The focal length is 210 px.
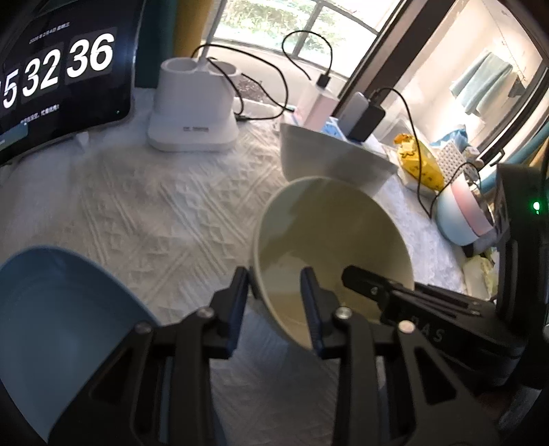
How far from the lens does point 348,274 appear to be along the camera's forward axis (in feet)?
0.502

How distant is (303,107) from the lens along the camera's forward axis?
0.762 ft

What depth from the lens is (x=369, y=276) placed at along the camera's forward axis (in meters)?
0.137

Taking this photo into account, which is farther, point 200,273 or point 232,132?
point 232,132

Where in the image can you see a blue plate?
(58, 319)

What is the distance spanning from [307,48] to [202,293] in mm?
1975

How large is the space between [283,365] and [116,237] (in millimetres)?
158

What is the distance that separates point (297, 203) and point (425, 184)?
1.099 ft

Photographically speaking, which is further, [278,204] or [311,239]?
[311,239]

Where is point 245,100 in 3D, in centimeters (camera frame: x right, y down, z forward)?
(-3.9, -17.6, 26.7)

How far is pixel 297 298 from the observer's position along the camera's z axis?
0.151m

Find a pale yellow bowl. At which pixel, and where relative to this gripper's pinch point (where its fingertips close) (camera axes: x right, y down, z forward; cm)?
(328, 247), offset (4.7, -1.3, 3.8)

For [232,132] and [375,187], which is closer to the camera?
[375,187]

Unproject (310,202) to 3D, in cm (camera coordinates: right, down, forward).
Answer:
(2.7, -1.3, 14.7)

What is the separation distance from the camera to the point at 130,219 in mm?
139

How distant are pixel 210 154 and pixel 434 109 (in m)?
2.695

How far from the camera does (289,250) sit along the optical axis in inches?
6.32

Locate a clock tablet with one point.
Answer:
[58, 71]

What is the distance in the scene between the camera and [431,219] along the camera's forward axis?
310mm

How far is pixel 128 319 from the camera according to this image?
82mm

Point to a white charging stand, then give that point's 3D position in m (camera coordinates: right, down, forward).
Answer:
[192, 109], at (-0.084, -0.118, 0.188)
